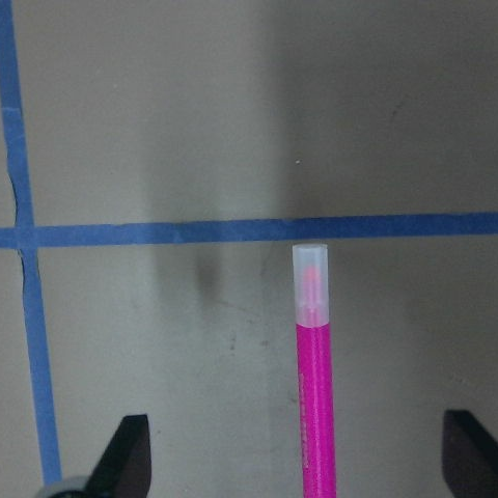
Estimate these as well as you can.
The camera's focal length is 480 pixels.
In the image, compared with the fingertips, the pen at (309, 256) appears higher.
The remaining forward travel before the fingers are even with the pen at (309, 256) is 4.6cm.
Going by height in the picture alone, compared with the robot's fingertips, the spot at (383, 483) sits lower.
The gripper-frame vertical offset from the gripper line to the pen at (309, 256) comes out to 5.1cm up.
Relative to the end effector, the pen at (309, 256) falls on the right.
